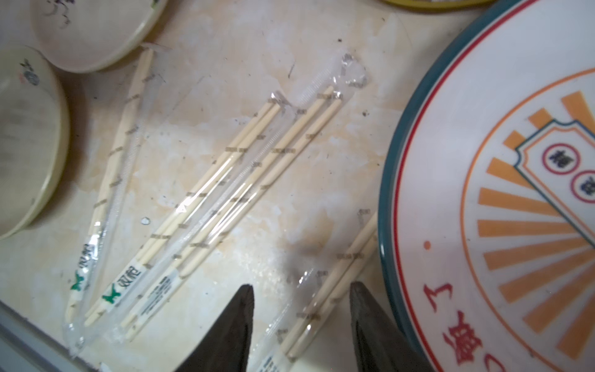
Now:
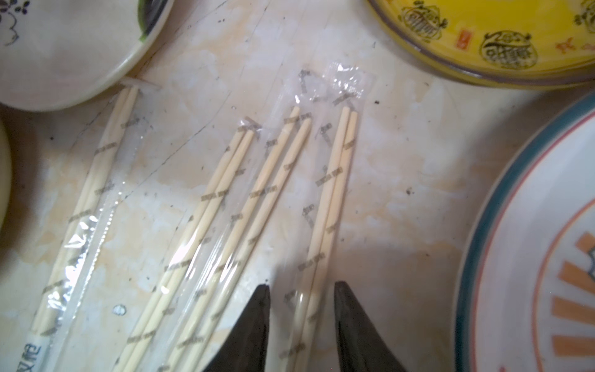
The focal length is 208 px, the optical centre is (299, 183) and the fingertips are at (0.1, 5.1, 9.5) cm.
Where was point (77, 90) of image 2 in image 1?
[107, 53]
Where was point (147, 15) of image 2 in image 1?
out of view
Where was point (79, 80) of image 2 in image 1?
[108, 46]
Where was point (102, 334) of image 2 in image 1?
[134, 239]
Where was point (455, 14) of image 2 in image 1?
out of view
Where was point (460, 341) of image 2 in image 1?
[381, 223]
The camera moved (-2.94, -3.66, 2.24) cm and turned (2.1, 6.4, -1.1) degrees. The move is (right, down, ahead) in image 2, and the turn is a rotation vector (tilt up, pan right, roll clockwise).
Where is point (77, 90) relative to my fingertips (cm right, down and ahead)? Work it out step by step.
Same point in image 1: (107, 53)
Lens distortion: small, but non-square pixels can throw off triangulation
Estimated depth ≈ 12.2 cm
Right of the camera ≈ -13.1 cm
Down from the camera ≈ -5.1 cm
From the fingertips = (right, down, depth) − fingertips = (-13.1, -5.1, 12.2) − (0.1, 5.1, 9.5) = (-13.2, -10.2, 2.7) cm
Between the fingers? no
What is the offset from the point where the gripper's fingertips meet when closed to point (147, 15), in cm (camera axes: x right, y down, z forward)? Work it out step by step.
Same point in image 1: out of view, so can't triangulate
Estimated depth ≈ 12.1 cm
Right of the camera ≈ -8.9 cm
Down from the camera ≈ -9.1 cm
From the fingertips = (right, down, depth) − fingertips = (-8.9, -9.1, 12.1) − (0.1, 5.1, 9.5) = (-9.0, -14.2, 2.6) cm
Between the fingers? no
